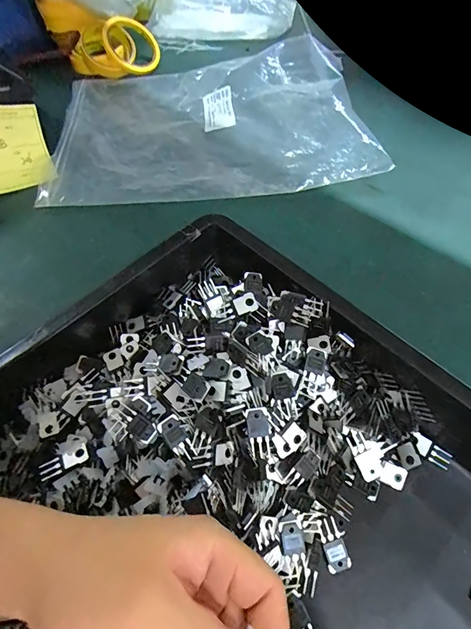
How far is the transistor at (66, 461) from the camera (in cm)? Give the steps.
Endpoints: (40, 480), (87, 446)
True size: about 4.3 cm
Size in pixels = sqrt((87 - 40)^2 + (480 - 446)^2) = 58 px
Focal length: about 370 px
Depth = focal length * true size / size in pixels = 370 * 4.3 / 58 = 27.4 cm
